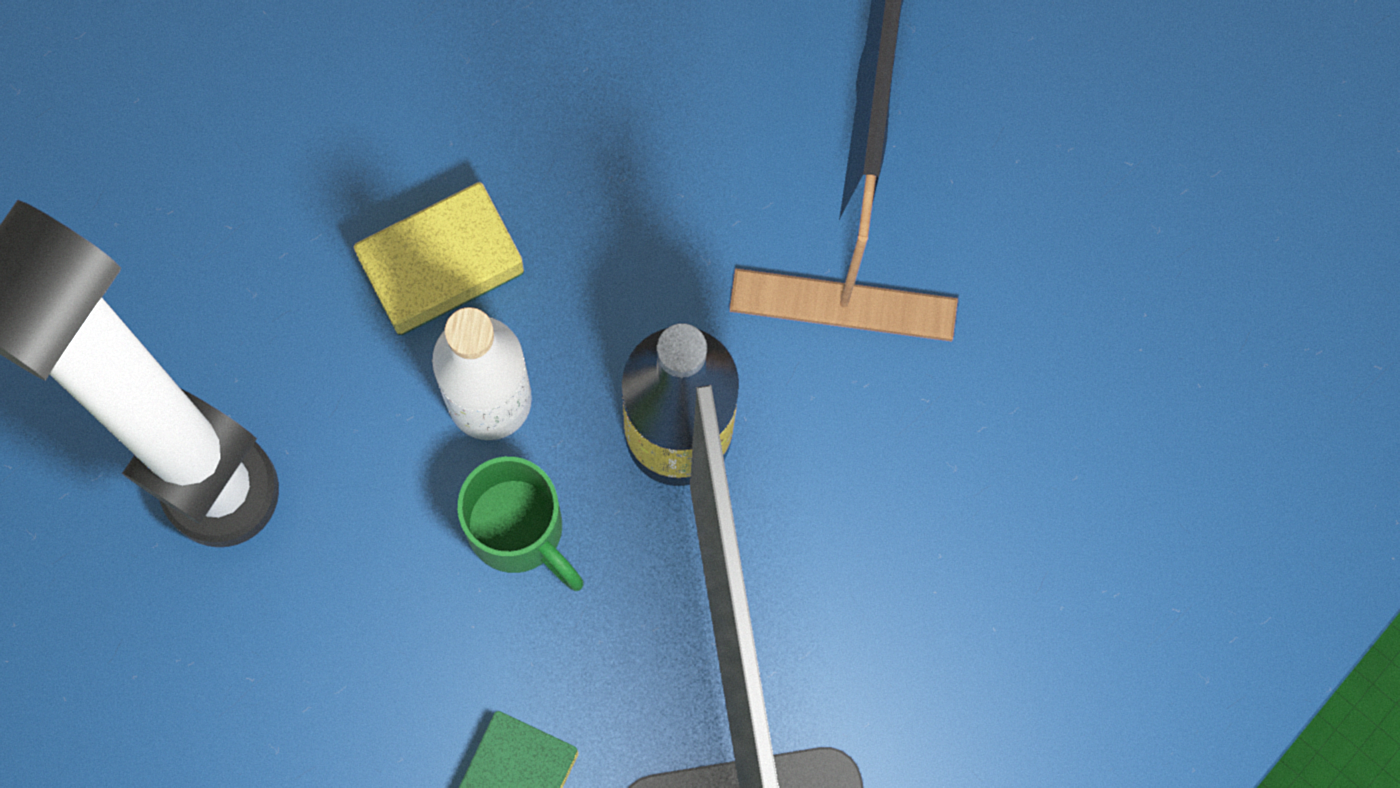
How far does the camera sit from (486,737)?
2032mm

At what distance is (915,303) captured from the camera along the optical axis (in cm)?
211.7

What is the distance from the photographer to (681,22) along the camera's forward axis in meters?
2.17

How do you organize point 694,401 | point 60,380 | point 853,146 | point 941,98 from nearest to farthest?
point 60,380 < point 694,401 < point 853,146 < point 941,98

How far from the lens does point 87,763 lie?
2.06 metres

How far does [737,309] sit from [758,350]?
33 mm

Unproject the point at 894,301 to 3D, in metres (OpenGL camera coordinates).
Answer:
(0.139, 0.066, -2.117)

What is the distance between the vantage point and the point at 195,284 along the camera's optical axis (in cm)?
212.4

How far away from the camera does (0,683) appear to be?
2.07 meters

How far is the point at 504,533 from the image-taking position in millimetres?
2090

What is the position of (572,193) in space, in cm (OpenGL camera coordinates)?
(-9.2, 14.4, -214.1)

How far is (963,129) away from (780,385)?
0.23 m

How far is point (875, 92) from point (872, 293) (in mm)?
221

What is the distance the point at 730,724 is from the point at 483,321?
30.6cm

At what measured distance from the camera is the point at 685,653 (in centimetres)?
208.0

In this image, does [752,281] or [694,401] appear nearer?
[694,401]

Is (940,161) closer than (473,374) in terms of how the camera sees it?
No
